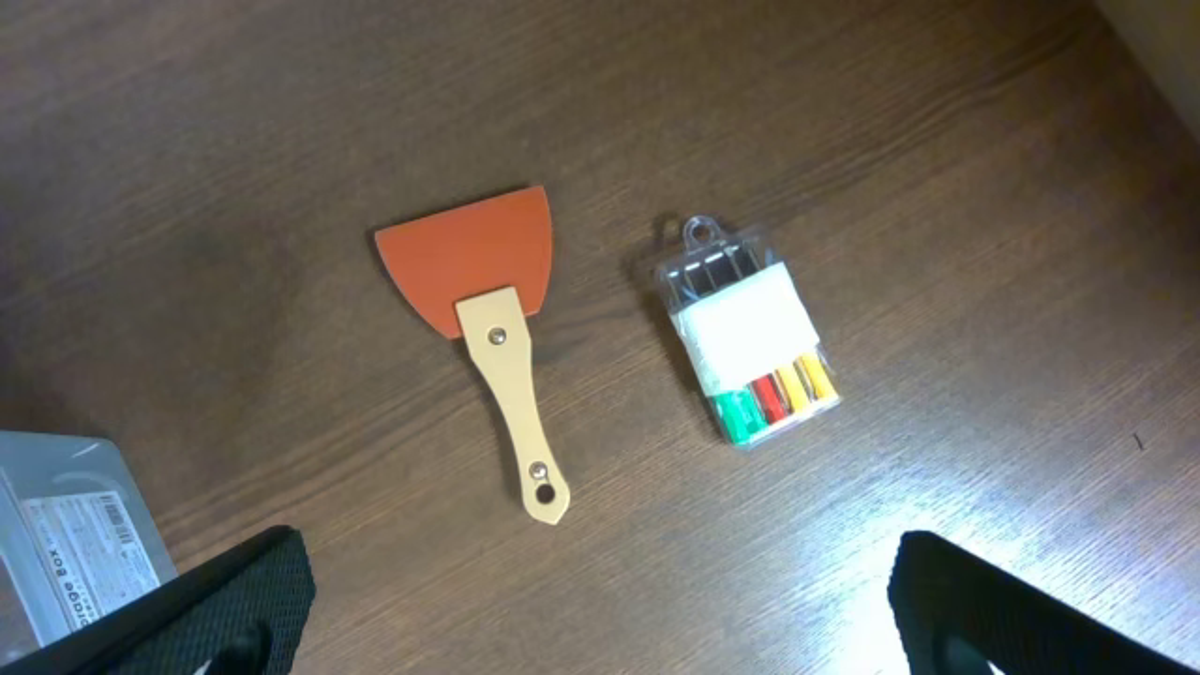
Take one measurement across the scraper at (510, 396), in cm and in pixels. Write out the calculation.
Actual size ≈ 18.1 cm
Edges: (458, 208), (546, 522)
Size in the image = sqrt((546 - 458)^2 + (522 - 208)^2) = 326 px
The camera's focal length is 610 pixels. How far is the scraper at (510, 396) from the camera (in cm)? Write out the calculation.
Depth = focal length * actual size / size in the image = 610 * 18.1 / 326 = 33.9 cm
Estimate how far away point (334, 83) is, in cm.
37.0
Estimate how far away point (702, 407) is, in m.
0.350
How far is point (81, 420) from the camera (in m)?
0.331
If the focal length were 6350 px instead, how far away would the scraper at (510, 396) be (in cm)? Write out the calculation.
Depth = focal length * actual size / size in the image = 6350 * 18.1 / 326 = 352.6 cm
